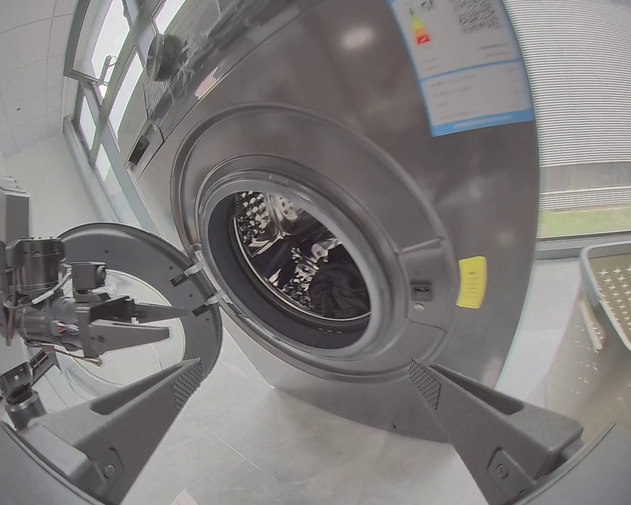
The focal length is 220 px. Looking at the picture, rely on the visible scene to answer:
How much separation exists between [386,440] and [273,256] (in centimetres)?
55.0

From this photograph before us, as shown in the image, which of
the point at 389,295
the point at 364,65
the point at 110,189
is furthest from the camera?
the point at 110,189

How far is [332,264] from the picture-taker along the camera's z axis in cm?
45.1

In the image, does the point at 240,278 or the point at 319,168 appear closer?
the point at 319,168

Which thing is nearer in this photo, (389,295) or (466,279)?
(466,279)

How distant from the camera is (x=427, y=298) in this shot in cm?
20.3

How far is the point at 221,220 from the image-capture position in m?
0.347

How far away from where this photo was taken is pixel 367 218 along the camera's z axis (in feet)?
0.633

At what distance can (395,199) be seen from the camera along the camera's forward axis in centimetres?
16.7

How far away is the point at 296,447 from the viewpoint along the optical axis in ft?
1.533

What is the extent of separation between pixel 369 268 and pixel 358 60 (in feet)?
0.573

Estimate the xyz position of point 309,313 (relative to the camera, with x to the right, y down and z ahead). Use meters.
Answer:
(-0.012, 0.125, 0.448)

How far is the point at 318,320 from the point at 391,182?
1.091 ft

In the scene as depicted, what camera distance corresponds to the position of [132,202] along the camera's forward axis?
1.903 m

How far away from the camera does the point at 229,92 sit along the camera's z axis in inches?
6.68

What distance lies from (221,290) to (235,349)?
0.592 meters

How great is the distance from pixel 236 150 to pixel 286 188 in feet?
0.239

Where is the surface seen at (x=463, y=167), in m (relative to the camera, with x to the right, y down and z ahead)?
(0.098, -0.055, 0.127)

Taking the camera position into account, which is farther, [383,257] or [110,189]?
[110,189]

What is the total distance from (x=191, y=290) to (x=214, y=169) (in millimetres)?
249

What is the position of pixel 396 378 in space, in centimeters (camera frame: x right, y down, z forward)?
(12.2, 18.7, 29.8)

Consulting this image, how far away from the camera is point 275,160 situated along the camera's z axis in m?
0.203

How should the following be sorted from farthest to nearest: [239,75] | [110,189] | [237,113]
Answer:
[110,189] > [237,113] > [239,75]
